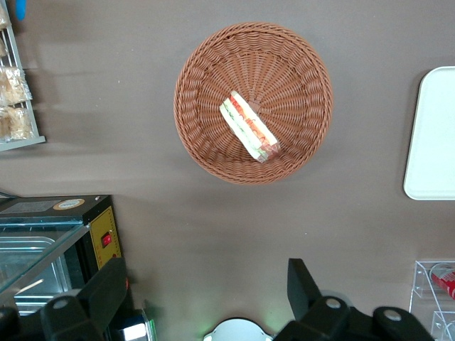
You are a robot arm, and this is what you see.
Question: what's the in-plane offset to the sandwich from the tool tip's line
No need to be exact.
Answer: right 5 cm / up 8 cm

Question: Quick one: depth of the sandwich? No need to be exact.
Answer: 49 cm

